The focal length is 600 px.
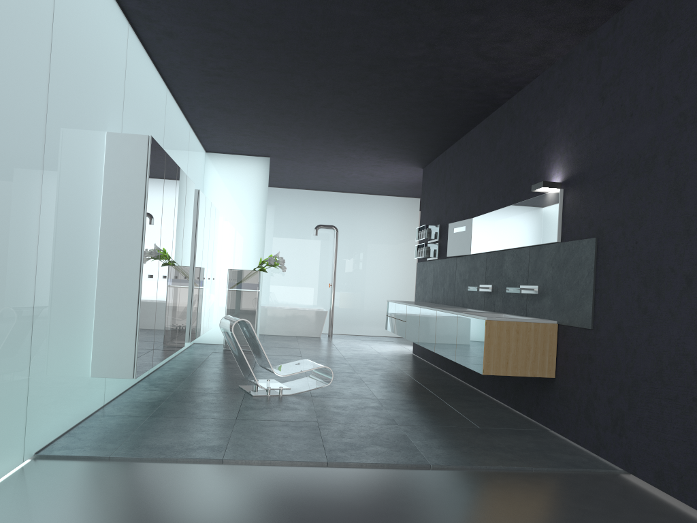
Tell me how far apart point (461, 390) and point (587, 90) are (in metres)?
4.13

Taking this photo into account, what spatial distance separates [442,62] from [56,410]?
16.6 feet

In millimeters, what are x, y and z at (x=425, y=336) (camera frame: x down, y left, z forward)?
(843, -1049, 8195)

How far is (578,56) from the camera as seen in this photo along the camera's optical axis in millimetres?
5849

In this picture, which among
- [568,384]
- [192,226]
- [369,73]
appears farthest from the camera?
[192,226]

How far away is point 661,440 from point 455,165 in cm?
648

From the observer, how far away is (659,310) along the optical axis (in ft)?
14.3

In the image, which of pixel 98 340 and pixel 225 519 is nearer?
pixel 225 519

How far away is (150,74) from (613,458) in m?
6.19

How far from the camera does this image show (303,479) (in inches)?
162

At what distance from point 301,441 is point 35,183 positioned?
279cm

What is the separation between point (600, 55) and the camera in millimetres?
5443

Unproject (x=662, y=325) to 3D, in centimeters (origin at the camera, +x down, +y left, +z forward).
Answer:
(37, -225, 432)

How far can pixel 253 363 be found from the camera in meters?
9.48

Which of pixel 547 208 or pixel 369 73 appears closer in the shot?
pixel 547 208

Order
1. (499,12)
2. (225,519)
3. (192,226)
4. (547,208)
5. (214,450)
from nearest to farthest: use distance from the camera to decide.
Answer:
(225,519) → (214,450) → (499,12) → (547,208) → (192,226)

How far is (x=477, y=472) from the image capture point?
14.8ft

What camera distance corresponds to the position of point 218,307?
39.1 feet

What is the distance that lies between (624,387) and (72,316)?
14.5 feet

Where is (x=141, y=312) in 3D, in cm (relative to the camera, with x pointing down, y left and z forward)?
(34, 189, 553)

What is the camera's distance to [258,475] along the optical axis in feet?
13.5

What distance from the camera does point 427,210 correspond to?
11.7 meters

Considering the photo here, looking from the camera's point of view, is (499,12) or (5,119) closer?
(5,119)
